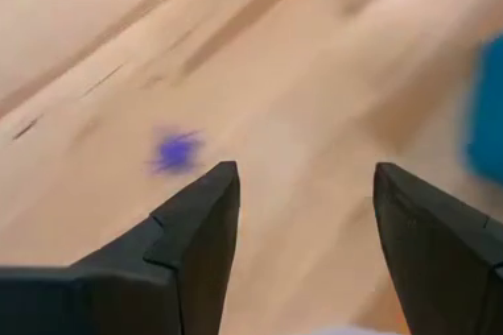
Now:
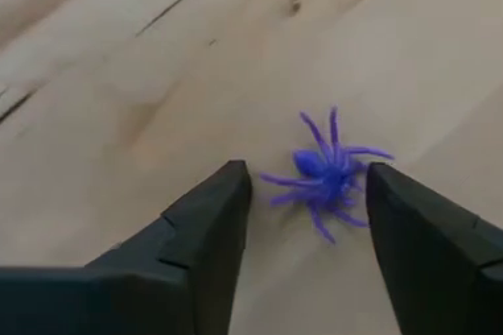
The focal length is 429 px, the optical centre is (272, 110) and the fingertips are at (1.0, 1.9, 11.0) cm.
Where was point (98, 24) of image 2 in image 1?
[66, 91]
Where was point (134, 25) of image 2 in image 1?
[82, 91]
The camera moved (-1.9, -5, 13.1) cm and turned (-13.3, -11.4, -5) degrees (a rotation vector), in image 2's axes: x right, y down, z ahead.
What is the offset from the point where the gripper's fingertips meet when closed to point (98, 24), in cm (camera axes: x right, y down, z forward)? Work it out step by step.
In image 1: (66, 91)
Lens distortion: small
Corrected for the turn = (66, 91) rotated by (13.3, 11.4, 5) degrees = (164, -21)
Disparity in x = 164 − 98 = 66 px
Pixels from centre = 164 − 272 = -108 px
Depth = (focal length × move right − pixels from centre × move ahead) ÷ disparity = (429 × (-1.9) − (-108) × 13.1) ÷ 66 = (-815.1 − (-1414.8)) ÷ 66 = 599.7 ÷ 66 = 9.1 cm
Right of the camera = (x − centre x) × depth ÷ focal length = (98 − 272) × 9.1 ÷ 429 = -3.7 cm
Down from the camera = (y − centre y) × depth ÷ focal length = (24 − 110) × 9.1 ÷ 429 = -1.8 cm
From the fingertips = (right, down, depth) − fingertips = (-3.7, -1.8, 9.1) − (1.0, 1.9, 11.0) = (-4.7, -3.7, -1.9) cm
Between the fingers? no
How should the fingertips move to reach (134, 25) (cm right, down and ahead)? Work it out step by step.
In image 1: (82, 91)
Lens distortion: small
Corrected for the turn = (82, 91) rotated by (13.3, 11.4, 5) degrees = (178, -20)
Disparity in y = -20 − 25 = -45 px
Pixels from centre = -20 − 110 = -130 px
Depth = (focal length × move down − pixels from centre × move ahead) ÷ disparity = (429 × (-5) − (-130) × 13.1) ÷ (-45) = (-2145 − (-1703)) ÷ (-45) = -442 ÷ (-45) = 9.8 cm
Right of the camera = (x − centre x) × depth ÷ focal length = (134 − 272) × 9.8 ÷ 429 = -3.2 cm
Down from the camera = (y − centre y) × depth ÷ focal length = (25 − 110) × 9.8 ÷ 429 = -1.9 cm
From the fingertips = (right, down, depth) − fingertips = (-3.2, -1.9, 9.8) − (1.0, 1.9, 11.0) = (-4.2, -3.8, -1.2) cm
Between the fingers? no
